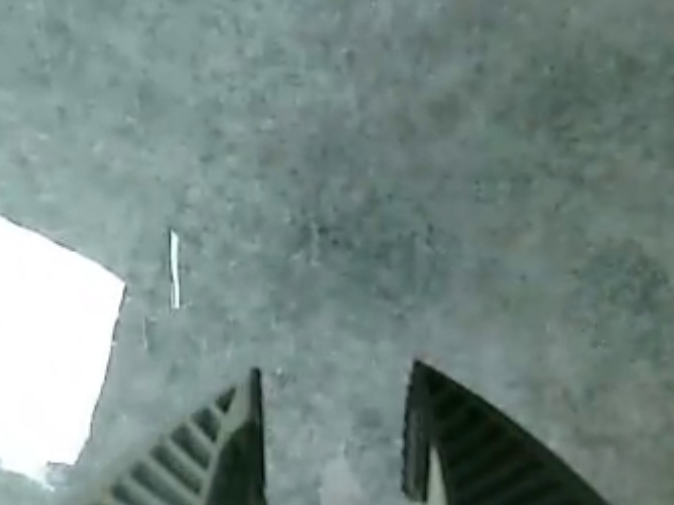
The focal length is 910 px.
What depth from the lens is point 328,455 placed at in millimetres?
163

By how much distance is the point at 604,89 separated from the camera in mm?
150

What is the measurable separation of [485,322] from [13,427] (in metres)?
0.085

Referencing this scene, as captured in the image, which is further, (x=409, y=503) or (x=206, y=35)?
(x=409, y=503)

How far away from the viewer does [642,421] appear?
0.165m

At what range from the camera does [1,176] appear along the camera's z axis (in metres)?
0.149

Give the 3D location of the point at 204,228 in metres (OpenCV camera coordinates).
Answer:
(-0.022, -0.004, 0.153)

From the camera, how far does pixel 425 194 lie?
6.02 inches

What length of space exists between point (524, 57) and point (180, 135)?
5.8 cm

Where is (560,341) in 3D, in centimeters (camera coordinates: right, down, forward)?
(3.9, 1.6, 16.0)

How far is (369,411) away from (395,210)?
1.44 inches

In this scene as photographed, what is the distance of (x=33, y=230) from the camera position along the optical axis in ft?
0.496

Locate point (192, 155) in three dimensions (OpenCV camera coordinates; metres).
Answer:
(-0.024, -0.016, 0.150)

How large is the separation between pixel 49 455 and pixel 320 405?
0.160 ft

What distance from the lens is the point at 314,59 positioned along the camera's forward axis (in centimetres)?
14.7

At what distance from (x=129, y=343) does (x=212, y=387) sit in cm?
1.6

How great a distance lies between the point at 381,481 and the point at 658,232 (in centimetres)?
6.6

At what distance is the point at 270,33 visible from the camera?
146 mm

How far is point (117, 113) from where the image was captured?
0.147 meters
